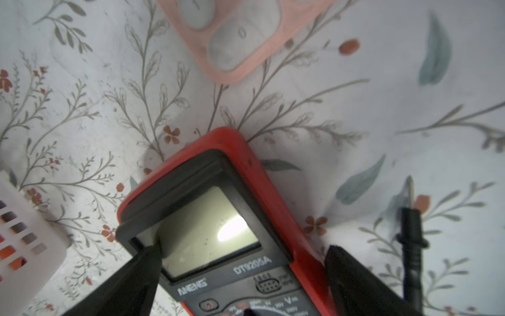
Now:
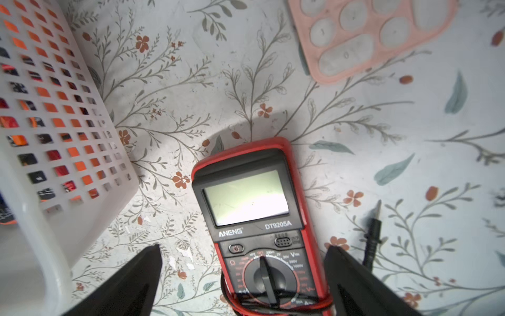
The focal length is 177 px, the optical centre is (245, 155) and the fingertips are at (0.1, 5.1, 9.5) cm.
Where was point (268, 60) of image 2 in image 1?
[151, 65]
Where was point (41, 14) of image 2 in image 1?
out of view
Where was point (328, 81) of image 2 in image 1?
[232, 78]
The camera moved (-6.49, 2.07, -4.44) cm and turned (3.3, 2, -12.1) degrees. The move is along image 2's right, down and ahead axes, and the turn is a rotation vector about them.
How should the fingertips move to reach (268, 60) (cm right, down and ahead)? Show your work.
In image 1: (151, 65)
Lens distortion: small
Corrected for the turn = (151, 65) rotated by (-3.3, -2, 12.1) degrees = (166, 58)
Disparity in x = 166 − 268 = -102 px
Pixels from centre = 166 − 245 = -79 px
Depth = (focal length × move right − pixels from centre × move ahead) ÷ disparity = (177 × (-6.49) − (-79) × (-4.44)) ÷ (-102) = (-1148.73 − 350.76) ÷ (-102) = -1499.49 ÷ (-102) = 14.7 cm
Right of the camera ≈ 1.9 cm
Down from the camera ≈ -7.3 cm
Offset = (right, down, depth) − fingertips = (1.9, -7.3, 14.7) − (0.1, 5.1, 9.5) = (1.8, -12.4, 5.2) cm
Would the fingertips close on that exact spot? no
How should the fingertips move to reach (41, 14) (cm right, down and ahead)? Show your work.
In image 1: out of view, so can't triangulate
Estimated depth ≈ 15.1 cm
Right of the camera ≈ -17.4 cm
Down from the camera ≈ -11.2 cm
Offset = (right, down, depth) − fingertips = (-17.4, -11.2, 15.1) − (0.1, 5.1, 9.5) = (-17.5, -16.3, 5.6) cm
Would the fingertips close on that exact spot? no
